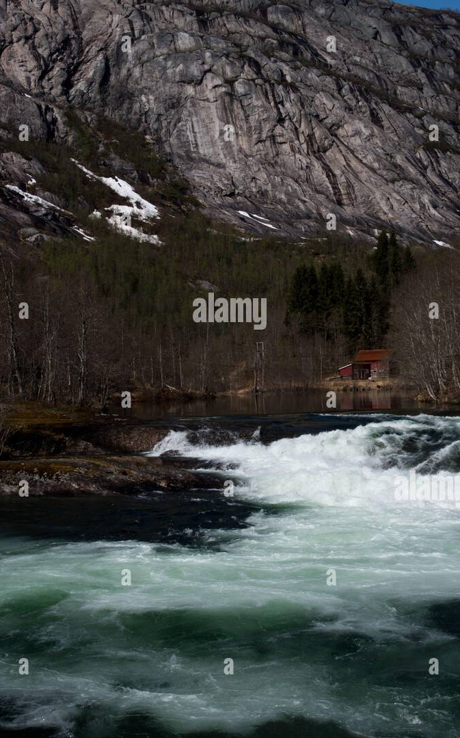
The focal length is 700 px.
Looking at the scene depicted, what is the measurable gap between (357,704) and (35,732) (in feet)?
16.7

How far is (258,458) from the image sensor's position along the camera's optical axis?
34280 mm

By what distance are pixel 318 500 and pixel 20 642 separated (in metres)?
15.4

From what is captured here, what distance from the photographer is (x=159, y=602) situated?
1613cm

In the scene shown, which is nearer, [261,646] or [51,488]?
[261,646]

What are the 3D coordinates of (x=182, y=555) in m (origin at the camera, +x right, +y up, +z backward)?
(-1.33, -5.22, -19.75)

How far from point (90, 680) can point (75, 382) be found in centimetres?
5073

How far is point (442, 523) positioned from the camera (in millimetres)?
23164

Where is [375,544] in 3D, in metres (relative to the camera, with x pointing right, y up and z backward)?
(4.32, -5.19, -20.85)

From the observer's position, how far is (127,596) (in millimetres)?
16597

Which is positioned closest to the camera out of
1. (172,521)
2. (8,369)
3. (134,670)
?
(134,670)

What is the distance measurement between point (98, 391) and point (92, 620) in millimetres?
52813

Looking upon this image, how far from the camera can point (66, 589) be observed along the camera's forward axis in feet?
56.1

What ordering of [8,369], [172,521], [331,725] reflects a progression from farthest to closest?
[8,369], [172,521], [331,725]

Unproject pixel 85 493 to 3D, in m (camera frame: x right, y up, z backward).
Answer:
(-5.69, -4.88, -27.49)

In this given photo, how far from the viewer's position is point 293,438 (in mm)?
35877

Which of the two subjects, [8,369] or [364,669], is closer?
[364,669]

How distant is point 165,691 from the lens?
12.1 m

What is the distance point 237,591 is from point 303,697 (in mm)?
5114

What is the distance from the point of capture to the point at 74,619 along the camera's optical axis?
50.2 feet

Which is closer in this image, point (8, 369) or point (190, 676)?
point (190, 676)

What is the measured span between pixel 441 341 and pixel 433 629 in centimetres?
4914

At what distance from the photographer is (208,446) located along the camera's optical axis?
3699 centimetres
